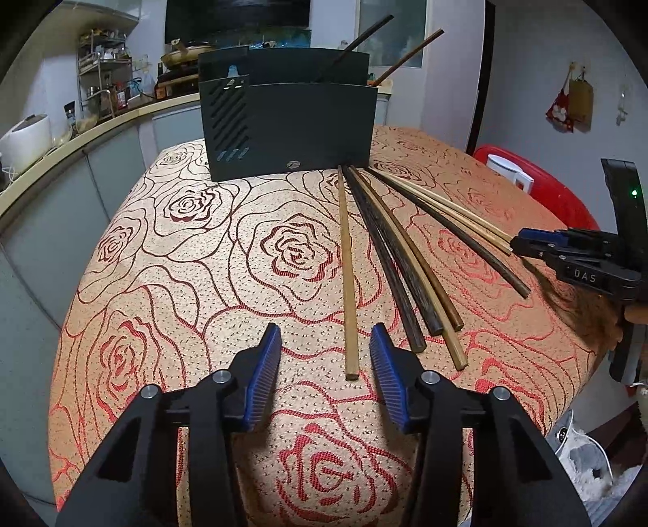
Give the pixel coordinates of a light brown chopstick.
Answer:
[347, 275]

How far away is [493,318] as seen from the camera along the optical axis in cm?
14.2

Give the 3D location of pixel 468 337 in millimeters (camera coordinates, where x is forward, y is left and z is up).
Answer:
(132, -90, -42)

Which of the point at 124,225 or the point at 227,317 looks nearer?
the point at 227,317

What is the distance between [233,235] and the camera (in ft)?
0.640

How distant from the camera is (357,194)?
0.245 metres

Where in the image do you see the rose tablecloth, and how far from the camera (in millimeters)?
(183, 251), 179 millimeters

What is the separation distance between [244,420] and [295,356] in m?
0.062

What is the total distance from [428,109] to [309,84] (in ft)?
2.854

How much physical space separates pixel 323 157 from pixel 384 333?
25.1 cm

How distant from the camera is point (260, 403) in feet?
0.251

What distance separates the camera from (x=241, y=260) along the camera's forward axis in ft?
0.569

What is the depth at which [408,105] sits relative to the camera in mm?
886

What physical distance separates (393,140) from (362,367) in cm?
48.1

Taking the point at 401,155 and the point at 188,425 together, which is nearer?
the point at 188,425

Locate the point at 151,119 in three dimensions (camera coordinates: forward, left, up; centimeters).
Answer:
(75.8, 76.2, 66.2)

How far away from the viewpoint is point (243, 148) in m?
0.258

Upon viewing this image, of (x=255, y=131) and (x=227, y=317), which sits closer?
(x=227, y=317)

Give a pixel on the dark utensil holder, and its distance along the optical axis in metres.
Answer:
(289, 130), 0.257 metres

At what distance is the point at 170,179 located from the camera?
28.9cm
